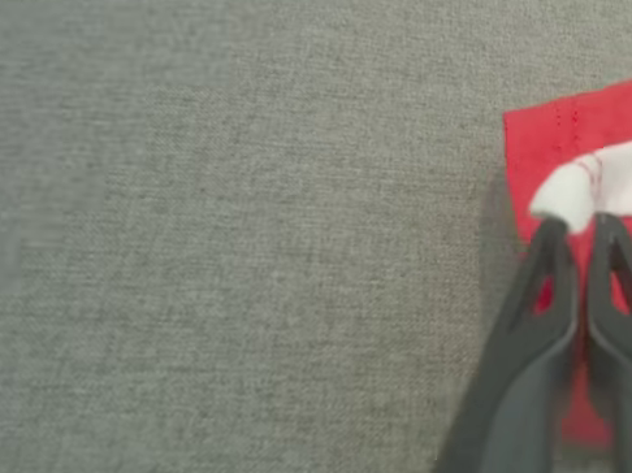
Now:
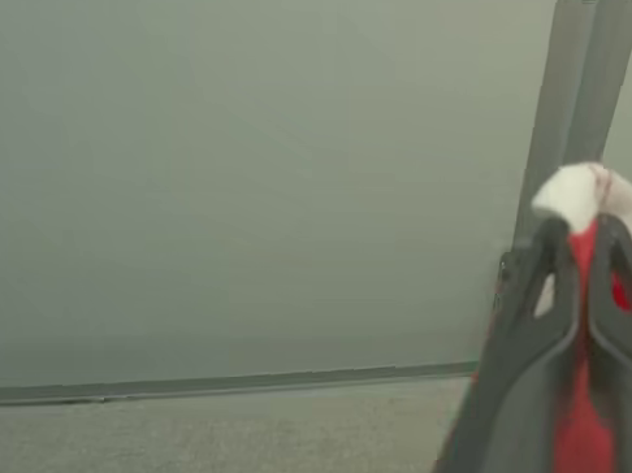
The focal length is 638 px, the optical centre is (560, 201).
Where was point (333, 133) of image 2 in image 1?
out of view
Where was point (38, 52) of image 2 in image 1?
out of view
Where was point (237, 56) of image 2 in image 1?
out of view
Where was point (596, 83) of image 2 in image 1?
out of view
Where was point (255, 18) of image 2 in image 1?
out of view
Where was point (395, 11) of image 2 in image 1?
out of view
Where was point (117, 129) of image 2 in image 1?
out of view
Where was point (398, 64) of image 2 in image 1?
out of view
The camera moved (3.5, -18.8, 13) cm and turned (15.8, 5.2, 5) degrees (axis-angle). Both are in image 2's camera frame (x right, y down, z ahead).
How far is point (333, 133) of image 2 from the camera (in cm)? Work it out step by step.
Match in image 1: out of view, so can't triangulate
Depth by eye ≈ 46.8 cm
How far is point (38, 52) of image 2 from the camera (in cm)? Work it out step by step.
Match in image 1: out of view, so can't triangulate
Depth by eye ≈ 39.3 cm
